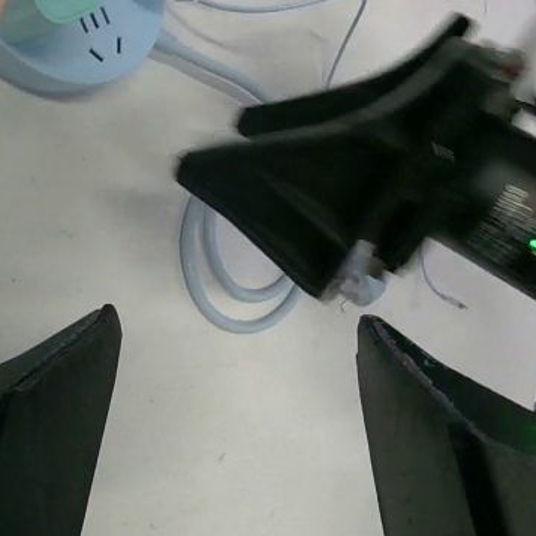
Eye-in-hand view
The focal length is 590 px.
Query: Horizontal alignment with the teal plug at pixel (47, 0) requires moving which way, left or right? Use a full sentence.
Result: The teal plug at pixel (47, 0) lies to the gripper's left.
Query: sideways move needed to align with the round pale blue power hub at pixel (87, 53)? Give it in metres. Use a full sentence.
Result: The lateral offset of the round pale blue power hub at pixel (87, 53) from the gripper fingertips is 0.07 metres left.
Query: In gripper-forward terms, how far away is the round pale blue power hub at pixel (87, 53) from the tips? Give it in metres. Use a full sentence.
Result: Depth-wise, along the approach, the round pale blue power hub at pixel (87, 53) lies in front of the fingers by 0.16 metres.
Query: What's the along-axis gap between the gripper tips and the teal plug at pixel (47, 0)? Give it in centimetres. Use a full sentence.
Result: The approach-axis offset between the TCP and the teal plug at pixel (47, 0) is 12 centimetres.
